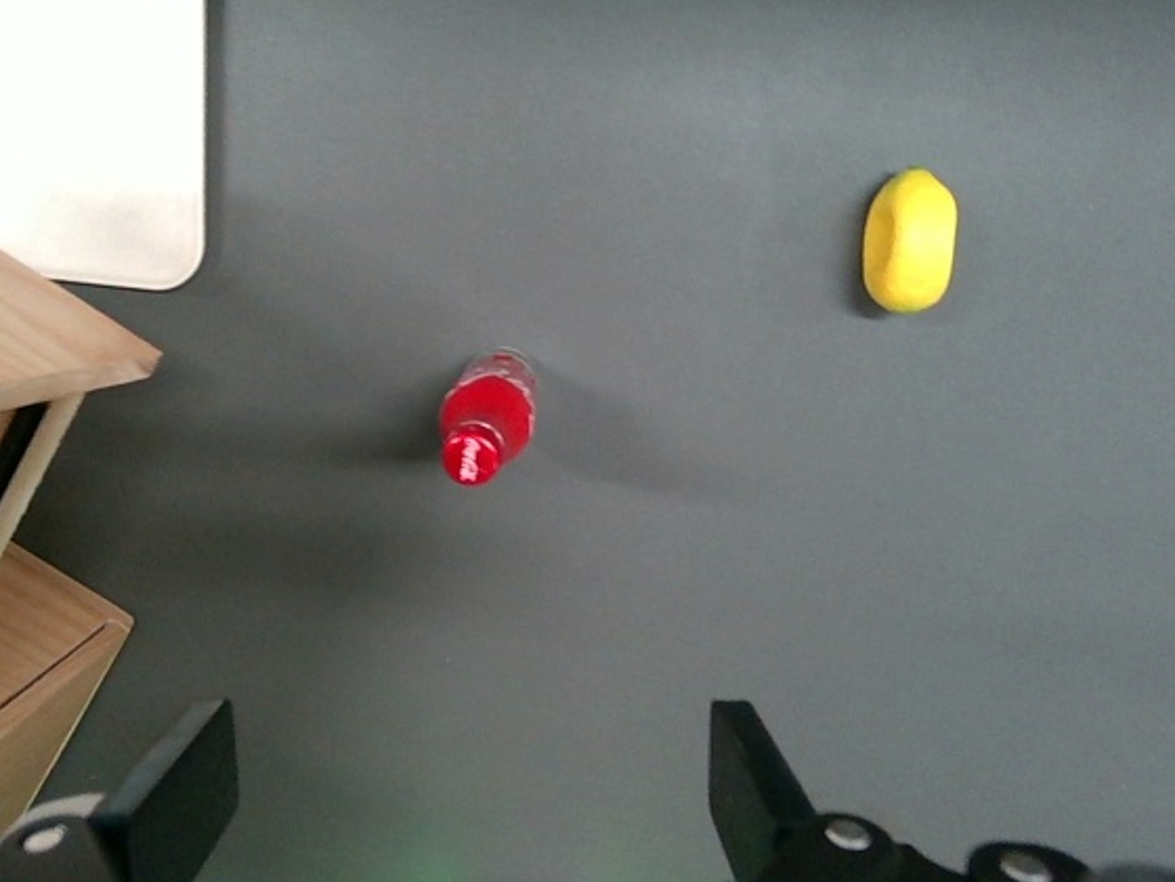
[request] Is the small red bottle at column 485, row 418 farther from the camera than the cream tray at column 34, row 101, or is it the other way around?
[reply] the cream tray
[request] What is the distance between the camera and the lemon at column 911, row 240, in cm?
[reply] 47.6 centimeters
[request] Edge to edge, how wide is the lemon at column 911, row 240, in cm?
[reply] 5.5 centimeters
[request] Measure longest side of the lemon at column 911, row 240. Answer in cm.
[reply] 8.9 centimeters
